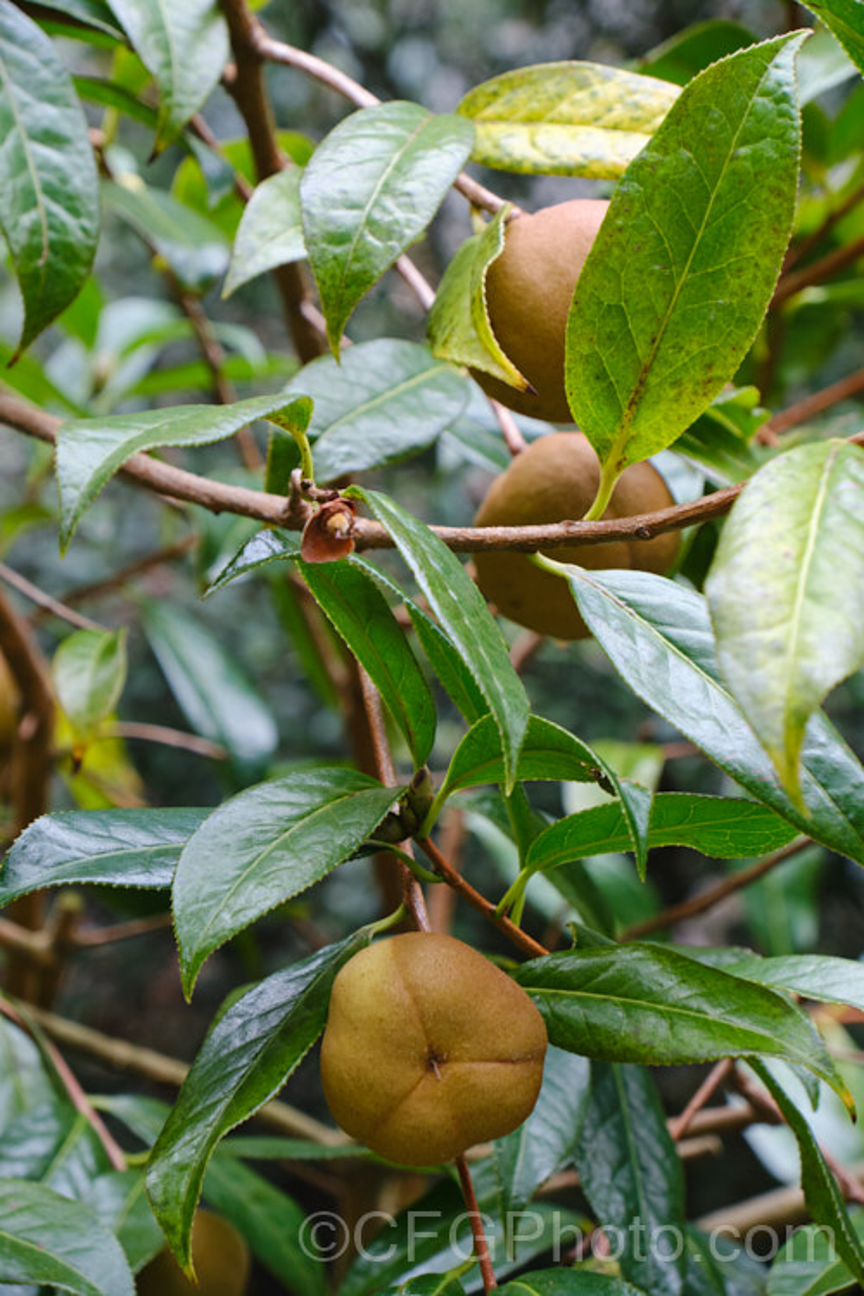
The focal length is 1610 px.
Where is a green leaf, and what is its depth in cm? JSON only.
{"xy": [686, 256], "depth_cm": 32.4}
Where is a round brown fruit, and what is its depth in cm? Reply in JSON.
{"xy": [429, 1049], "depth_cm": 31.1}
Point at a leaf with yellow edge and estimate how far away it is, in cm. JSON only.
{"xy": [565, 118], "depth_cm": 39.1}
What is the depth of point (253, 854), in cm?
31.1
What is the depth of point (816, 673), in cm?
24.9
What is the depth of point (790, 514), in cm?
26.8
